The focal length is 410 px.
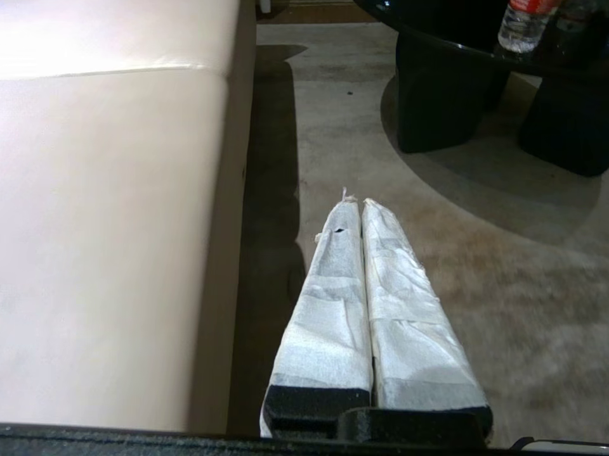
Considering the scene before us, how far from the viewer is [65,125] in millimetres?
531

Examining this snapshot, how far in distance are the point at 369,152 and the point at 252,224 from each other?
1.365 feet

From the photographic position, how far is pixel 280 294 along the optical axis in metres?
0.869

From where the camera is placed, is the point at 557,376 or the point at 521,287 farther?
the point at 521,287

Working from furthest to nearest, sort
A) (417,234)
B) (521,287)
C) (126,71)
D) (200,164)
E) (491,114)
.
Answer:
(491,114) > (417,234) > (521,287) > (126,71) > (200,164)

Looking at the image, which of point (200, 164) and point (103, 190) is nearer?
point (103, 190)

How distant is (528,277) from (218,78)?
752 millimetres

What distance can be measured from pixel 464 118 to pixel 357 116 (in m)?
0.335

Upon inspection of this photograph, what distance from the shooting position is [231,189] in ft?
2.052

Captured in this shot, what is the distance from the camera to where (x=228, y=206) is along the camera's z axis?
582 mm

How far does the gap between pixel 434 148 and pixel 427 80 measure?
250 millimetres

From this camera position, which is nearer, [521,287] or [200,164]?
[200,164]

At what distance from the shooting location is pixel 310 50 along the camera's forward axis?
5.293 ft

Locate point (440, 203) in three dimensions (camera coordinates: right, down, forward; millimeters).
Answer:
(347, -62, 1036)

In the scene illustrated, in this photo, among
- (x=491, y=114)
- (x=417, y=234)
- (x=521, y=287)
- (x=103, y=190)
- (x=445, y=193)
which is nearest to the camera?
(x=103, y=190)

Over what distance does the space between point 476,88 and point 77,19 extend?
0.894m

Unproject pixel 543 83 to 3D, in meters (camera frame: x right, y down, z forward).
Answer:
(0.616, -0.373, 1.034)

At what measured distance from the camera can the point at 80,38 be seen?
2.377 ft

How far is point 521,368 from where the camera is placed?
0.744m

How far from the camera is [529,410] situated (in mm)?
696

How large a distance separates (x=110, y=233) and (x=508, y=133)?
1196 millimetres

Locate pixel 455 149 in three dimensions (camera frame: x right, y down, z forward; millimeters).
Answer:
(438, -227, 1181)

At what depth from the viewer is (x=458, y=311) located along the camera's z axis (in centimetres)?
82.7
